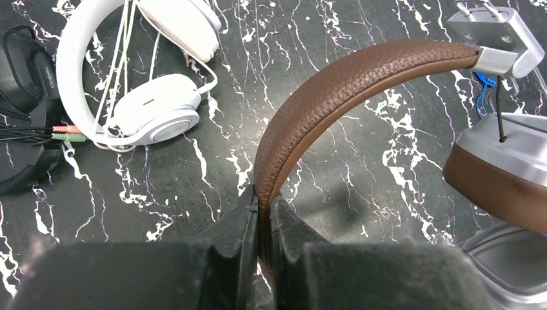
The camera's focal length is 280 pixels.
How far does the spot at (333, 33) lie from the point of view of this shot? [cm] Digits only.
36.3
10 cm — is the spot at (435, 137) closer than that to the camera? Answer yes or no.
no
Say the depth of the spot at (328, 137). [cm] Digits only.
35.3
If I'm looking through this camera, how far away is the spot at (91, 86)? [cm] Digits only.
33.6
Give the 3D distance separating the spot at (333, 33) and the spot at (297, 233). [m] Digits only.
0.345
